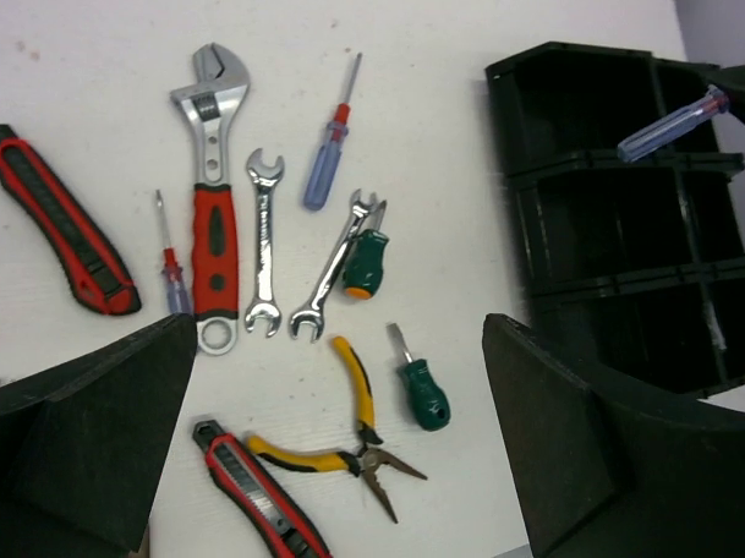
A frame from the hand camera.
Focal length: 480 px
### Does the green screwdriver at x=428, y=401 appear to the left or to the right of the silver wrench at x=264, y=178 in the frame?
Right

### If the gripper wants to steer clear of the blue screwdriver at x=327, y=159, which way should it move laterally?
Right

### I need the green screwdriver at x=428, y=401 at the red-handled wrench at x=211, y=102. Do I move it left or right in the picture?
Left

### Up or down in the image: which way must the green screwdriver at x=428, y=401 move to reach the blue screwdriver at x=327, y=159?
Up

### Which way, up or down in the image, would the silver wrench at x=264, y=178 have to slide to end up at the green screwdriver at x=428, y=401?
Down

